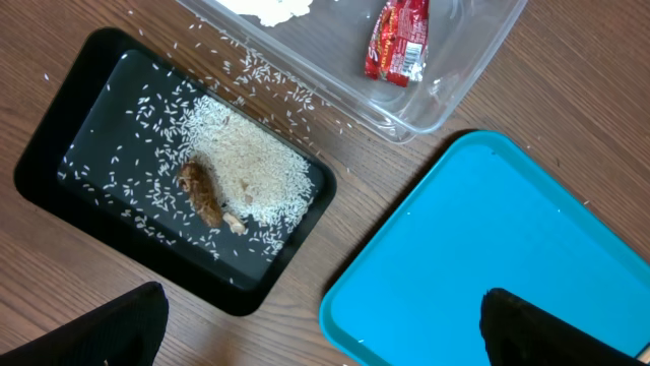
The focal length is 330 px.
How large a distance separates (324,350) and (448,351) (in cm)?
15.4

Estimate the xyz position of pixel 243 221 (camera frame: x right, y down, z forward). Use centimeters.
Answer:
(-9.3, 4.0, 36.4)

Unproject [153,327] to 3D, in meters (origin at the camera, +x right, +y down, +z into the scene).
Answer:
(-0.047, 0.039, 0.089)

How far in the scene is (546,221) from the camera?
1.274 ft

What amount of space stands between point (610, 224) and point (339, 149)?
34.3 centimetres

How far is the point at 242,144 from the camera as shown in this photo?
35.0cm

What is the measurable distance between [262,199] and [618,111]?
0.42m

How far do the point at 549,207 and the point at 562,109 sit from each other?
0.374 ft

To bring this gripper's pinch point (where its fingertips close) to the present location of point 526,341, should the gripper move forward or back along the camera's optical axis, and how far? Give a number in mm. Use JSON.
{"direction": "back", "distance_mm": 20}

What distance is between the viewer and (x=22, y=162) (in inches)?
12.89

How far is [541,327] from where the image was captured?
0.232 ft

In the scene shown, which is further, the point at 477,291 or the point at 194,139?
the point at 477,291

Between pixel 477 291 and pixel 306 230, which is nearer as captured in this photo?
pixel 306 230

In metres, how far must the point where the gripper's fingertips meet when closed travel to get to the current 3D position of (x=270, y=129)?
0.28

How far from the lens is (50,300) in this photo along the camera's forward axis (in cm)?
36.6

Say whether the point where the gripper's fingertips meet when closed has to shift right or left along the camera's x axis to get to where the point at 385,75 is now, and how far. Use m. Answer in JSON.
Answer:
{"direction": "right", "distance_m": 0.059}

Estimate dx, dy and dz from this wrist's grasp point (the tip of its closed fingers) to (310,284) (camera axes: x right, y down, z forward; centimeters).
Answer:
(-1.9, 8.2, 28.8)

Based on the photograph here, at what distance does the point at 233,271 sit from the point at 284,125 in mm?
175

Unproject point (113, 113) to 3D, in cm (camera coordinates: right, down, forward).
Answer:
(-22.2, -7.4, 33.9)

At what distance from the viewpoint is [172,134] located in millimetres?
345

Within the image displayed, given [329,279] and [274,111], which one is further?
[329,279]

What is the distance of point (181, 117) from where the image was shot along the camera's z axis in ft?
1.12

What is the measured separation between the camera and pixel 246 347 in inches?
15.32

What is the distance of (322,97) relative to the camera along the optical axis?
1.156 feet

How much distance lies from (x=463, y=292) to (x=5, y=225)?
0.52 m
